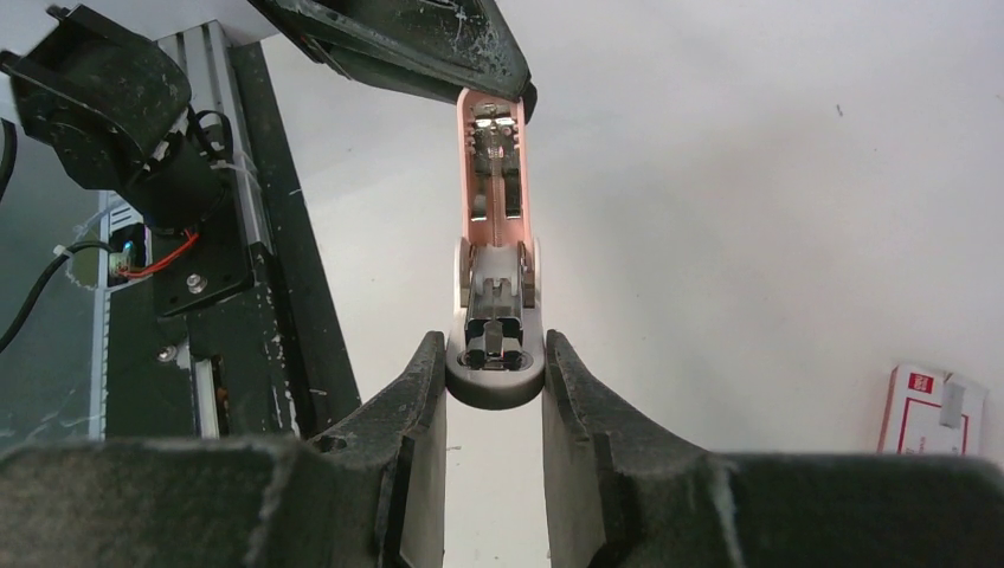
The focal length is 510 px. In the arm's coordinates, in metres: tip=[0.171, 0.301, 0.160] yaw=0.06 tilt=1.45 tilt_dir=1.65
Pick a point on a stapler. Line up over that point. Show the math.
Stapler: at (497, 178)
Going straight down, the gripper lands at: (500, 342)
Offset right in the image ≈ 0.001 m
Offset up in the image ≈ 0.053 m
Image right, in the arm's axes = (cos(yaw), sin(yaw)) = (cos(0.06), sin(0.06)) = (0.998, 0.060)
Image up, in the arm's axes = (-sin(yaw), cos(yaw)) = (-0.060, 0.998)
Move = offset right × image right + offset up × image up = 0.001 × (0.998, 0.060) + 0.053 × (-0.060, 0.998) = (-0.002, 0.053) m
Goal = tip + move = (0.171, 0.301) + (-0.002, 0.053) = (0.169, 0.354) m
Distance to move = √((-0.002)² + 0.053²) = 0.053 m
Already lined up (within 0.02 m)? 0.053 ≥ 0.02, so no
